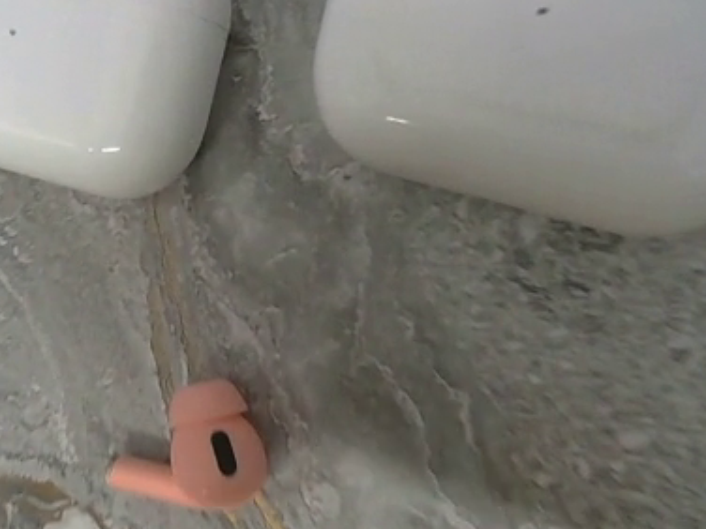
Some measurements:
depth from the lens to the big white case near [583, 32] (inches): 3.5
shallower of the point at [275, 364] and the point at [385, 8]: point at [385, 8]
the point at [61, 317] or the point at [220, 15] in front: point at [220, 15]
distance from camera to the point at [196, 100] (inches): 4.5
